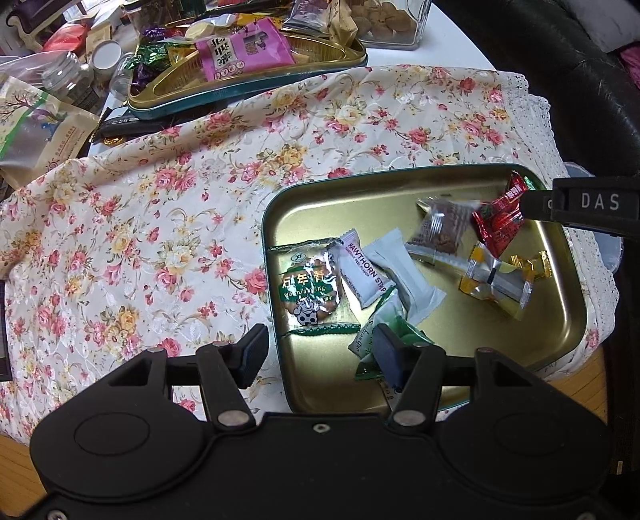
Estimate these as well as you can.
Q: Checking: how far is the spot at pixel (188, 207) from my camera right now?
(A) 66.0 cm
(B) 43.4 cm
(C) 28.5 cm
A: C
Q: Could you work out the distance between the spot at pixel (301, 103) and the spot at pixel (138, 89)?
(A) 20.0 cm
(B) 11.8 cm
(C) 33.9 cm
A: A
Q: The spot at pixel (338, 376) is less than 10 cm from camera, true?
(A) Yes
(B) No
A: B
